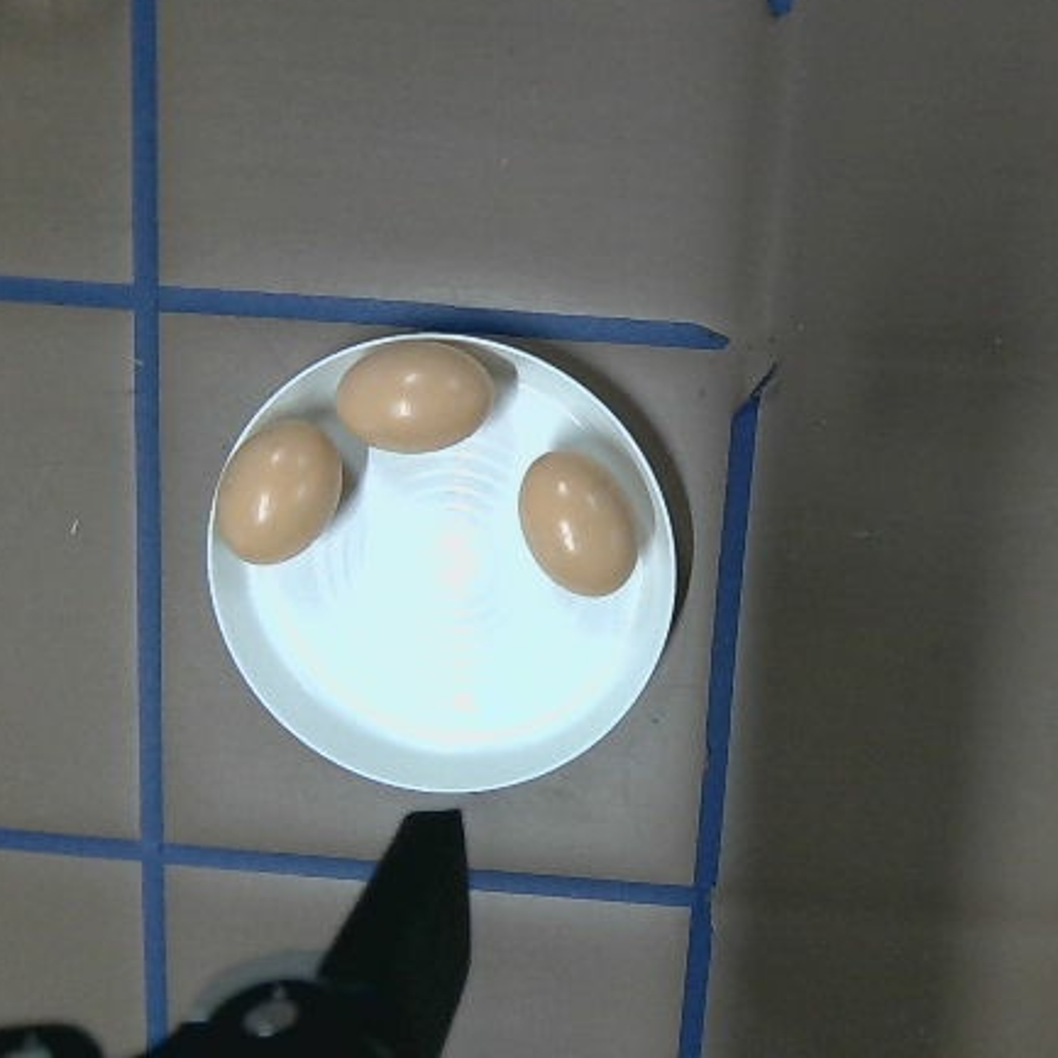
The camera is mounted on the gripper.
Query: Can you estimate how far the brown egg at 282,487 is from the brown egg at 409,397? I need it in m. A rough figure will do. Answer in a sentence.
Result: That's roughly 0.06 m.
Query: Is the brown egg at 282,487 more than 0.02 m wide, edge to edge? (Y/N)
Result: Y
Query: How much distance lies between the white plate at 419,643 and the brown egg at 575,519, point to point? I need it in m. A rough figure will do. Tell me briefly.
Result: Looks like 0.10 m.
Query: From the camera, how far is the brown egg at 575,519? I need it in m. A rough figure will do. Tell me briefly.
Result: Somewhere near 0.41 m.
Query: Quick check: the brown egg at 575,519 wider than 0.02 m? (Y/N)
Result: Y
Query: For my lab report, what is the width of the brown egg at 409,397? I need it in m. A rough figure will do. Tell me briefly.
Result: About 0.06 m.
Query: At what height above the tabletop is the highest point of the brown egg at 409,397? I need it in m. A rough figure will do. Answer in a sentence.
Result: It reaches 0.04 m.
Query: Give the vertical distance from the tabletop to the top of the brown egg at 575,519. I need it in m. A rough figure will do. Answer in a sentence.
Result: Its top is 0.04 m up.
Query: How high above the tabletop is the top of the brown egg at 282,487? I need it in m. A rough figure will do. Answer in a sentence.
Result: Its top is 0.04 m up.
